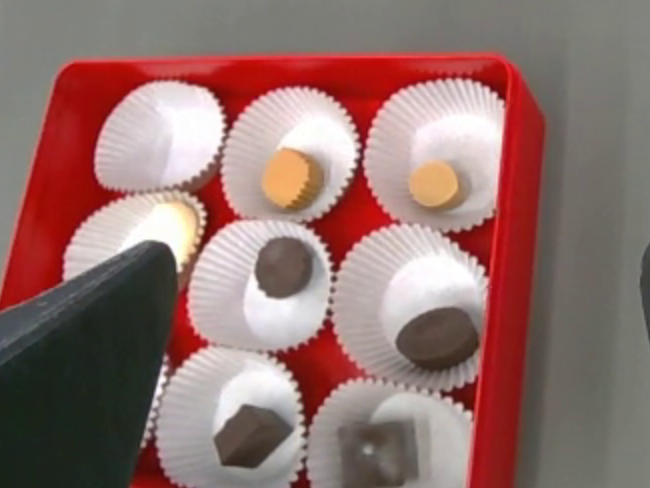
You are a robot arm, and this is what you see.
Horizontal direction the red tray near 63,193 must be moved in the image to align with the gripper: right.
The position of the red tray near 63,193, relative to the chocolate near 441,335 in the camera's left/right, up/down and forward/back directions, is 19.9 centimetres to the left, 5.9 centimetres up and 6.5 centimetres forward.
